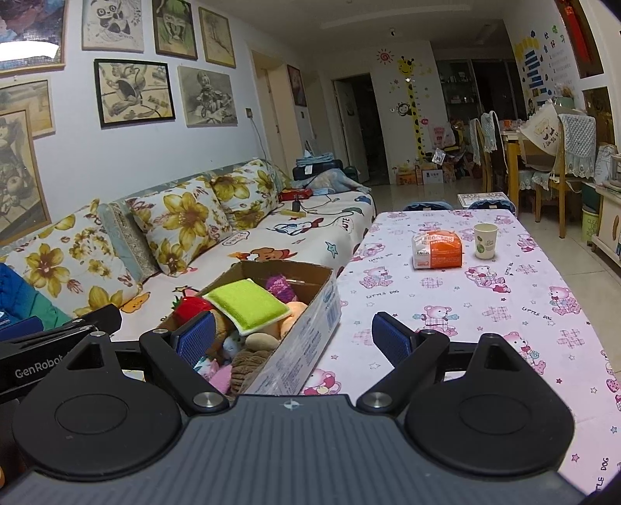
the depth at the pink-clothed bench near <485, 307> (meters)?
0.355m

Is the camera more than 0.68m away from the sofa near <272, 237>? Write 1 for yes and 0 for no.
1

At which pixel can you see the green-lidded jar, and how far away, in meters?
I can't see the green-lidded jar here.

